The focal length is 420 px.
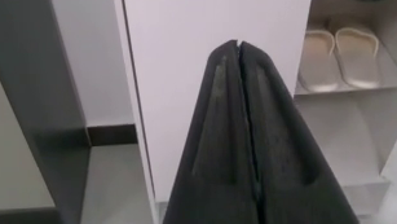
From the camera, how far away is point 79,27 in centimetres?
86.2

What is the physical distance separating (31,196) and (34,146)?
14.3 centimetres

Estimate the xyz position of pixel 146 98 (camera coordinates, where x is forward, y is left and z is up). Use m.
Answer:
(0.632, 0.077, 0.020)

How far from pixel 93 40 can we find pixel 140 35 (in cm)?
37.8

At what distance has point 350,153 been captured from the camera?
0.93 m

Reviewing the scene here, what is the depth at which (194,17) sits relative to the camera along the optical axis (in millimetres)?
536

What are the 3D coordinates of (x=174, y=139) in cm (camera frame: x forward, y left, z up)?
(71.2, 4.2, -4.4)

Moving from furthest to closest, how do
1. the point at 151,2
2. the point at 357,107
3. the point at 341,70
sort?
the point at 357,107 > the point at 341,70 > the point at 151,2

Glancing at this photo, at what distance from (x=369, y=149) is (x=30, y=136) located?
68.6 cm

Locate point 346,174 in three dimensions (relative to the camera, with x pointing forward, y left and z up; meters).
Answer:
(0.895, -0.303, -0.127)

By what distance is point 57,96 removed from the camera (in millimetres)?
834

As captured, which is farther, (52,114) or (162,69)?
(52,114)

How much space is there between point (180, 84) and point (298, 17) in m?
0.19

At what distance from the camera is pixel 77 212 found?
96.1cm

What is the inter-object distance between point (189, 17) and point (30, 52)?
306 mm

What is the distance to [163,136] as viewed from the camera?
27.75 inches

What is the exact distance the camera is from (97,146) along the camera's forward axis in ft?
3.64

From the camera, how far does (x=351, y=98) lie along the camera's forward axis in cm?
102.0

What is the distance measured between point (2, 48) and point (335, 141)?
695 mm

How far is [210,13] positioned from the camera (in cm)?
53.5

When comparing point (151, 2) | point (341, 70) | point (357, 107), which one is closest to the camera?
point (151, 2)

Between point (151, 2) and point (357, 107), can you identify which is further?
point (357, 107)

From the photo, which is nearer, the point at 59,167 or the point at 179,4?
the point at 179,4
